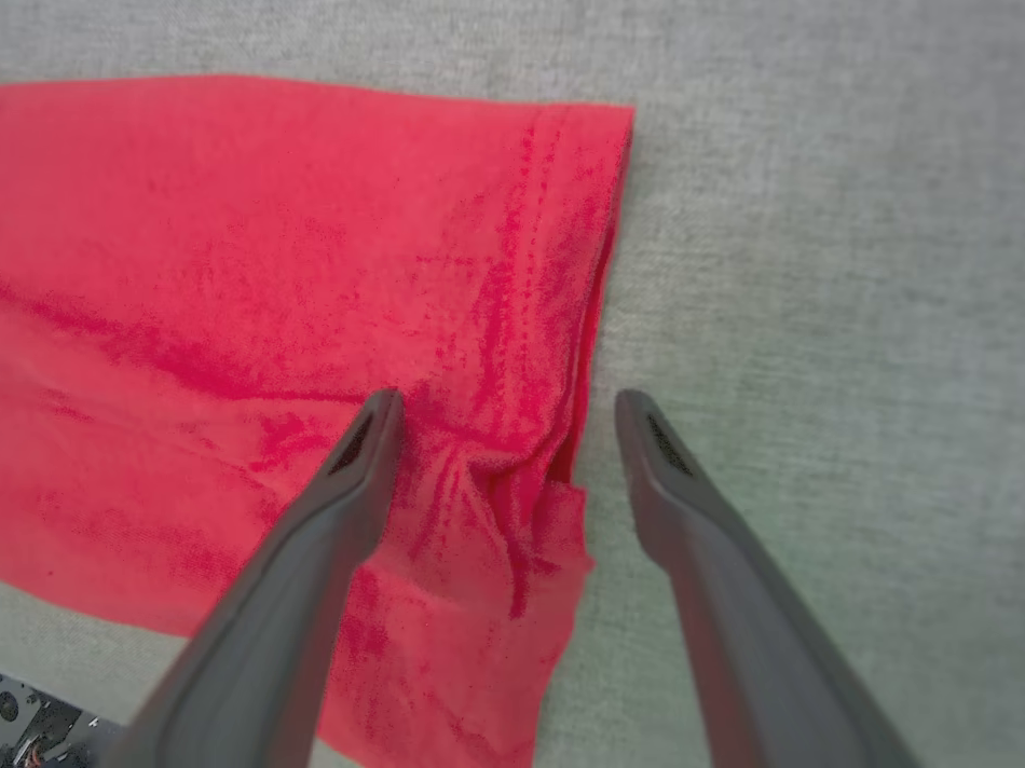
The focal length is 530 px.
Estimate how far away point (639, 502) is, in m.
0.09
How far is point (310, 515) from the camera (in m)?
0.08
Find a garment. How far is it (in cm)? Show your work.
Location: (190, 260)
Edge pixels: (178, 633), (222, 78)
Size in pixels = sqrt((222 - 178)^2 + (633 - 78)^2) = 557 px
True size ≈ 14.3 cm
Depth = focal length * true size / size in pixels = 530 * 14.3 / 557 = 13.6 cm
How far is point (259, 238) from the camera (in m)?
0.13
